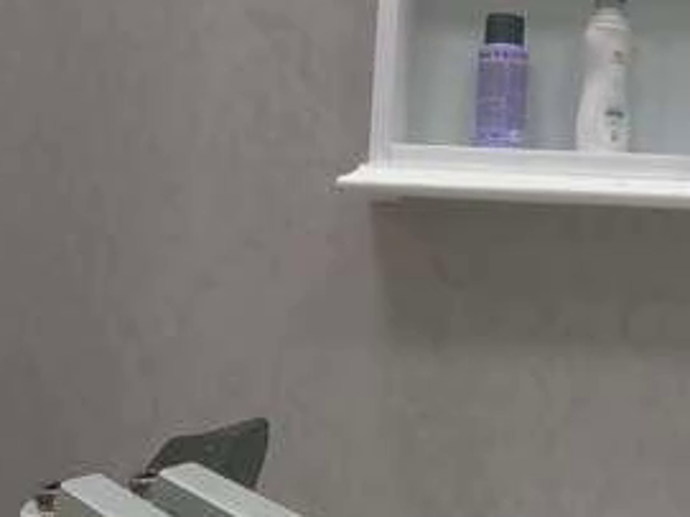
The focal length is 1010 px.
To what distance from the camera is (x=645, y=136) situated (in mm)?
859

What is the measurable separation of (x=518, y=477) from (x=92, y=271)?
449 millimetres

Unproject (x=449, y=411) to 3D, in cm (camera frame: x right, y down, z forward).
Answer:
(9.7, 13.8, 90.3)

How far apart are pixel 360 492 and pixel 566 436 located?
0.196 meters

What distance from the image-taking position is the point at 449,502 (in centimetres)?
90.1

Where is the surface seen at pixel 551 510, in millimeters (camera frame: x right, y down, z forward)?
(185, 224, 880)

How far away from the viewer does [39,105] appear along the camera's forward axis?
1.007m

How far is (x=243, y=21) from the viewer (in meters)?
0.956

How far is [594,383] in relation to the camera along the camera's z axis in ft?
2.857

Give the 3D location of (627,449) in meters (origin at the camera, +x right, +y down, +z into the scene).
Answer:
(0.250, 0.169, 0.863)

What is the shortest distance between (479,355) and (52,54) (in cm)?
51.2

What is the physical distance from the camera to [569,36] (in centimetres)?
87.5

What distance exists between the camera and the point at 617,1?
813mm

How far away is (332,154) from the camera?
93.4cm

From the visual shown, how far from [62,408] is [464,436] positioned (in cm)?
39.1

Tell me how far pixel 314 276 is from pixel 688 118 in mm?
370

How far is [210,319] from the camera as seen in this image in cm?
96.1

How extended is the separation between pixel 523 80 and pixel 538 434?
31.4 centimetres
